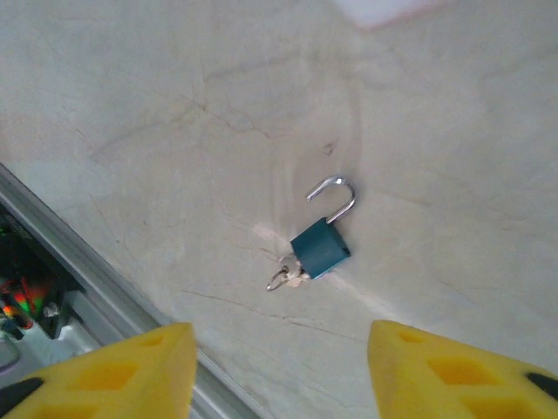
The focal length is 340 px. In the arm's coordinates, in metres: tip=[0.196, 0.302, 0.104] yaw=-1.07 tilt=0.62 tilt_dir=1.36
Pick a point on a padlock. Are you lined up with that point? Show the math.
Padlock: at (322, 247)
Where the gripper would land if lowered vertically: (366, 266)
Gap right in the picture: about -0.021 m
Gap up in the picture: about 0.010 m
Picture right, in the arm's axes = (cos(yaw), sin(yaw)) = (cos(-1.07), sin(-1.07)) = (0.480, -0.877)
Picture up, in the arm's axes = (-sin(yaw), cos(yaw)) = (0.877, 0.480)
Move = gap right * picture right + gap up * picture up = -0.021 * (0.480, -0.877) + 0.010 * (0.877, 0.480) = (-0.001, 0.023) m
New position = tip + move = (0.196, 0.302) + (-0.001, 0.023) = (0.195, 0.325) m
Distance to move = sqrt((-0.001)^2 + 0.023^2) = 0.023 m
Lined up (within 0.02 m)? 0.023 >= 0.02, so no
